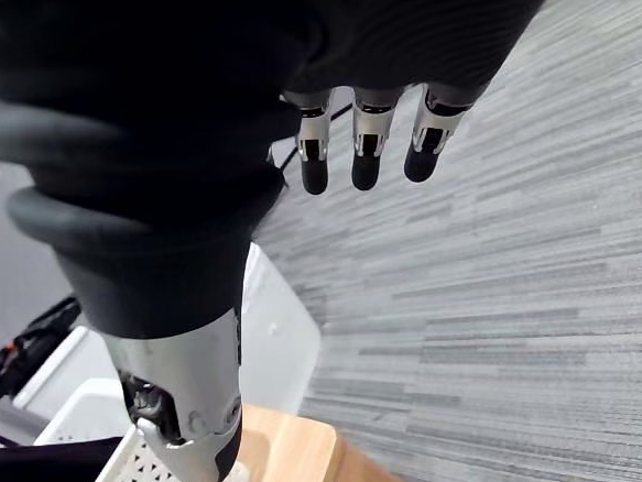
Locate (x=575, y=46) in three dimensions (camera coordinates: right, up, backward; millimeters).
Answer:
(1025, 782, -1364)

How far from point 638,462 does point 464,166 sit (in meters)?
1.04

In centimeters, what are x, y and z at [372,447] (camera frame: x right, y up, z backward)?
(12.1, -48.2, -75.8)

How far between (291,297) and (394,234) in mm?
498

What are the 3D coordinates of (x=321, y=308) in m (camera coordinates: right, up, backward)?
(0.001, -0.263, -1.283)

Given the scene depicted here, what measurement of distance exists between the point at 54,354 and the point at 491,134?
59.28 inches

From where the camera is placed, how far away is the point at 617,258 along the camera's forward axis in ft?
2.29

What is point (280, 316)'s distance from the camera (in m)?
0.99

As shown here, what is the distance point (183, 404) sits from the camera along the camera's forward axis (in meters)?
0.10

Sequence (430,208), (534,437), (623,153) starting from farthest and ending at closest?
(430,208) > (623,153) > (534,437)

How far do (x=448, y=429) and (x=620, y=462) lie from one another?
0.28 meters

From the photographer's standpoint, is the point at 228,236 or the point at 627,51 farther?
the point at 627,51

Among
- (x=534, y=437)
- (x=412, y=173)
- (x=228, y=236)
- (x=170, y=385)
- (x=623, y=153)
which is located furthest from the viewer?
(x=623, y=153)

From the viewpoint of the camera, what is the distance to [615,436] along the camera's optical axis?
1.686 feet

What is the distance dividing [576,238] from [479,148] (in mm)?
647

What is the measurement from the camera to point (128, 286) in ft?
0.22

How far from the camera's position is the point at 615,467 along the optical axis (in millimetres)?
488

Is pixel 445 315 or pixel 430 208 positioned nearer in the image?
pixel 445 315

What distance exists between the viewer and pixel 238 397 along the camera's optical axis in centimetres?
11.3

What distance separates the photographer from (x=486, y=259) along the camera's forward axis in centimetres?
91.8

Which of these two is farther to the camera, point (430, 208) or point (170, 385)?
point (430, 208)

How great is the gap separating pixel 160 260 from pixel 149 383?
0.04 metres

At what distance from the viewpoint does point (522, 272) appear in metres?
0.82
